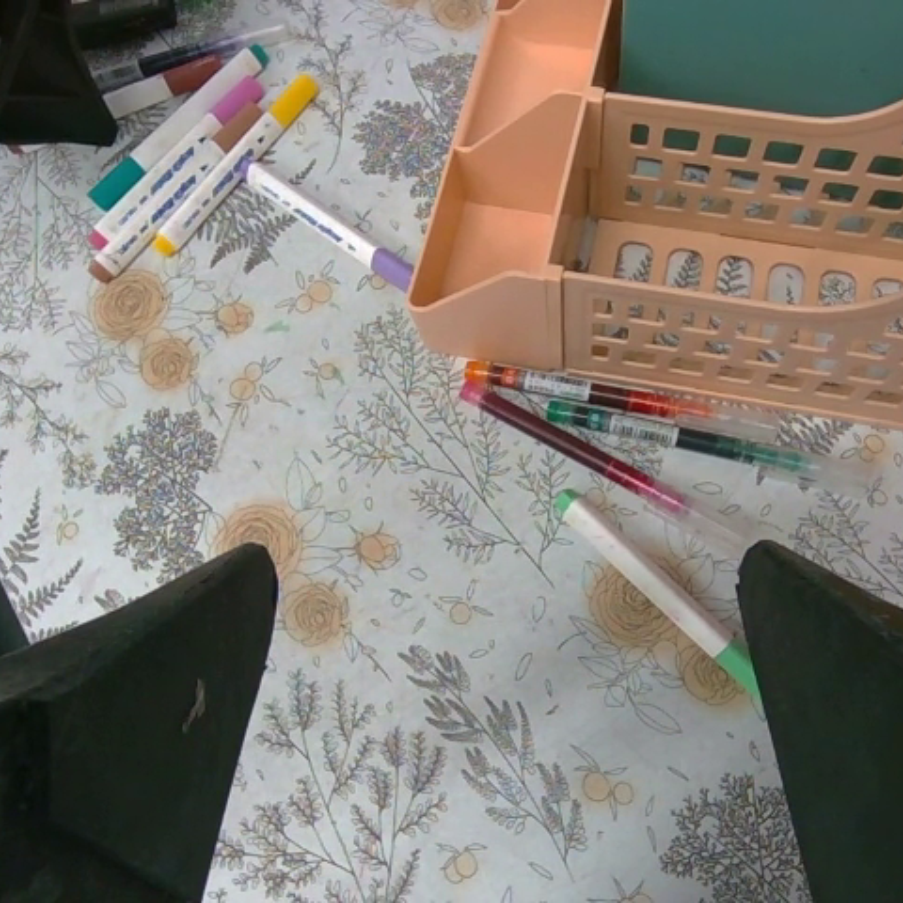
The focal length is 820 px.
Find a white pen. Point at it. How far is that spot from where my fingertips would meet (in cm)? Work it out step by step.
Where the fingertips would meet: pixel (505, 561), depth ≈ 14.9 cm
White pen: pixel (228, 174), depth ≈ 41.5 cm
Ahead = object depth − fingertip depth = 41.5 − 14.9 = 26.6 cm
Right of the fingertips ≈ -14.3 cm
Down from the fingertips ≈ -16.5 cm
Total distance = √(ahead² + right² + down²) = √(26.6² + (-14.3)² + (-16.5)²) = 34.4 cm
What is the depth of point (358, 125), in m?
0.43
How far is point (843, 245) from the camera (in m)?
0.37
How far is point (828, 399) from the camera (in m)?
0.35
